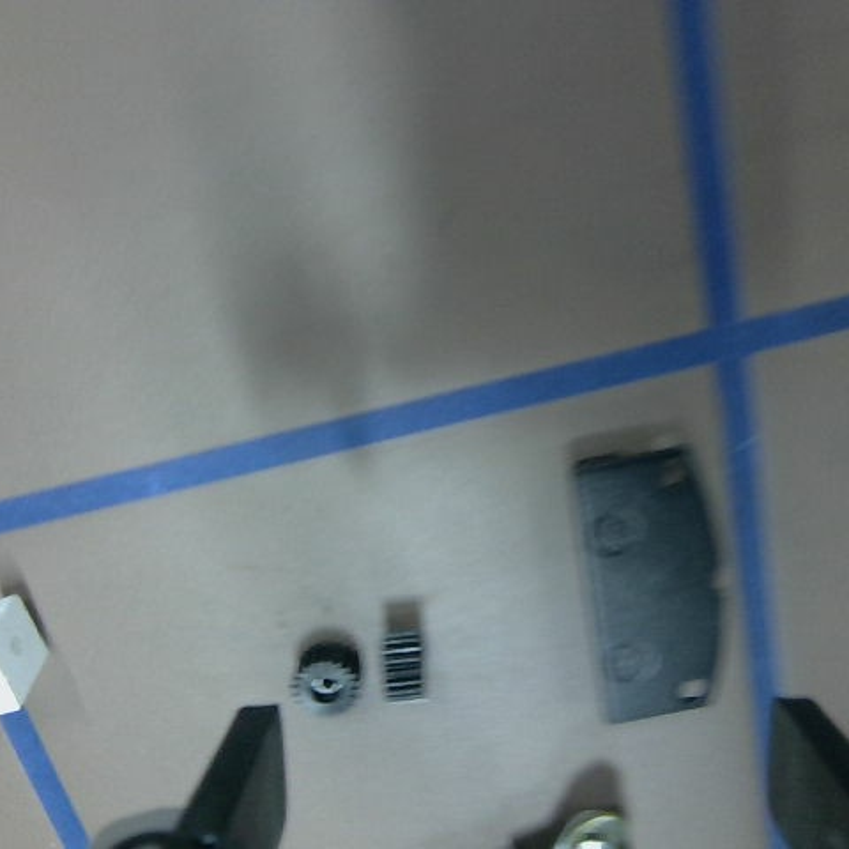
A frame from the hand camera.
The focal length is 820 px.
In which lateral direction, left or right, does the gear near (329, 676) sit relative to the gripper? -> left
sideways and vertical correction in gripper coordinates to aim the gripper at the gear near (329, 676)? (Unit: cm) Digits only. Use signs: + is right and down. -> (-5.3, 3.0)
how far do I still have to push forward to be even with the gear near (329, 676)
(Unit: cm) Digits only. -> 9.1
